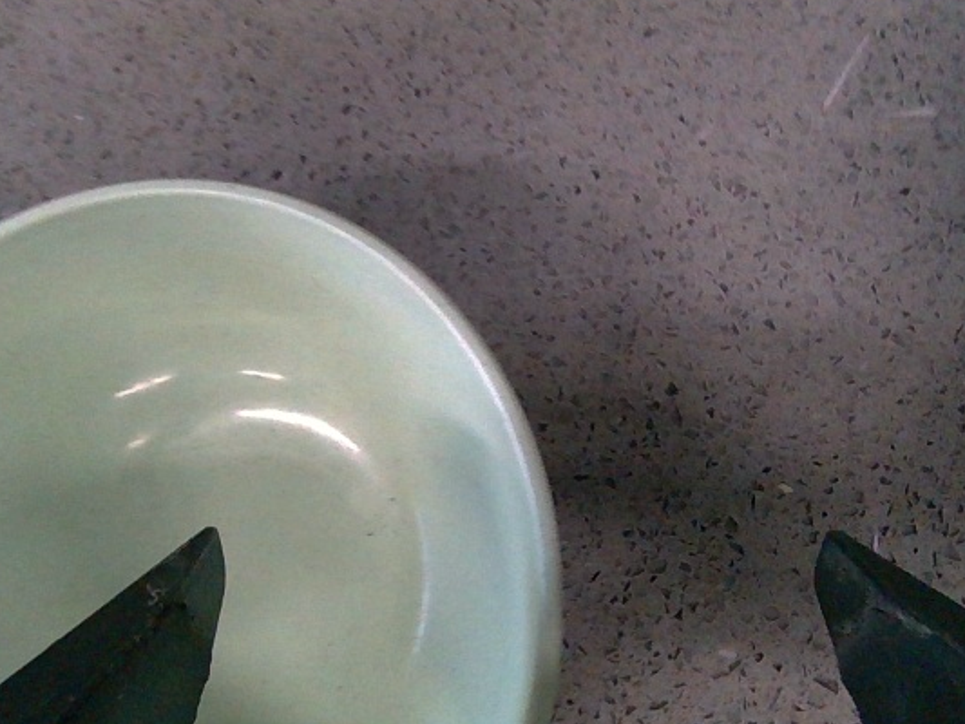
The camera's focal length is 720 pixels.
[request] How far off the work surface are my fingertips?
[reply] 4.2 centimeters
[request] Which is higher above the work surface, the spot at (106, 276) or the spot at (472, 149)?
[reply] the spot at (106, 276)
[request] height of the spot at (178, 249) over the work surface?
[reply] 4.9 centimeters
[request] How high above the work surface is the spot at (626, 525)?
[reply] 0.0 centimeters
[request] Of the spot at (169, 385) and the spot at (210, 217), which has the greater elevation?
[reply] the spot at (210, 217)
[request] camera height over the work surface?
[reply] 14.5 centimeters
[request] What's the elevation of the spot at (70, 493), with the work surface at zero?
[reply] 1.6 centimeters
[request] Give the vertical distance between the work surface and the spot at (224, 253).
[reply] 4.7 centimeters
